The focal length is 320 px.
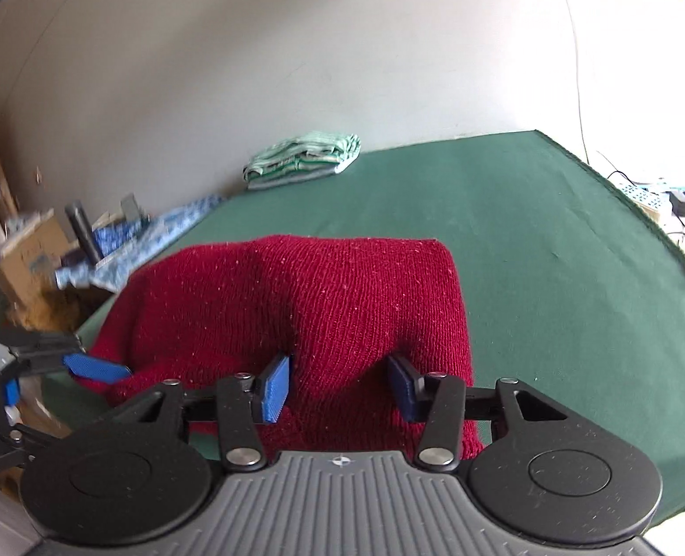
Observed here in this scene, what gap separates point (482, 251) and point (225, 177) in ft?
2.501

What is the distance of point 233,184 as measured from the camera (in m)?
0.881

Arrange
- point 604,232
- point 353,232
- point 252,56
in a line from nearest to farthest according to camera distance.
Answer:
1. point 604,232
2. point 353,232
3. point 252,56

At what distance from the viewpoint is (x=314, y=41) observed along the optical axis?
2.065 ft

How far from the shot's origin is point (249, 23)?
0.622 meters

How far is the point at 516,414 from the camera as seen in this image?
2.70 inches

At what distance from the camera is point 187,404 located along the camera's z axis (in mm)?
81

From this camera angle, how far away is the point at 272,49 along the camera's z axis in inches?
25.86

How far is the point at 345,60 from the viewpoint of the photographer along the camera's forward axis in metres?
0.644

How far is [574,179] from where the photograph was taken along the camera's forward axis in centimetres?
45.5

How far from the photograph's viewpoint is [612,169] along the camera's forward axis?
1.972ft

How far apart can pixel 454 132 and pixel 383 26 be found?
11.87 inches

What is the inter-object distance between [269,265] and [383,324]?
0.057m

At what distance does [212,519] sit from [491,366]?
0.756 ft

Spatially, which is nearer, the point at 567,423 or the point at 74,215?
the point at 567,423

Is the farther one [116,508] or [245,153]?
[245,153]

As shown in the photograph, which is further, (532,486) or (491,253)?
(491,253)

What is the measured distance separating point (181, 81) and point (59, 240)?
0.842 meters

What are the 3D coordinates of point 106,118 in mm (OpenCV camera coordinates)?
(-829, -571, 841)

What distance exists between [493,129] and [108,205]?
4.354ft

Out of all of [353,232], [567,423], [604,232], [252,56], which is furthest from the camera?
[252,56]

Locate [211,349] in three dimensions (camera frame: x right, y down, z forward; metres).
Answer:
(-0.067, 0.036, 0.155)

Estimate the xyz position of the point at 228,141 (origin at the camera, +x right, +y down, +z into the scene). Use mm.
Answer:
(-312, -377, 814)
